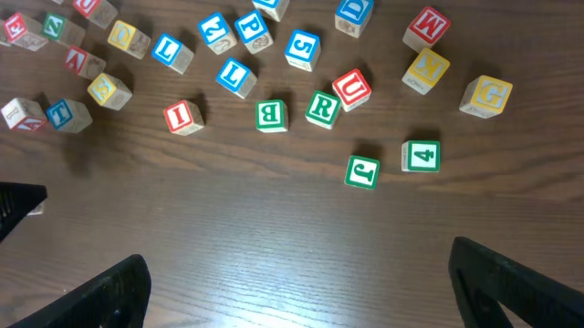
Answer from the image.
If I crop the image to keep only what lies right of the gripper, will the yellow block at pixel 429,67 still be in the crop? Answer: yes
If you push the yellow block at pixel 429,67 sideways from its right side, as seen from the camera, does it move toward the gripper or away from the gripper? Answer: toward the gripper
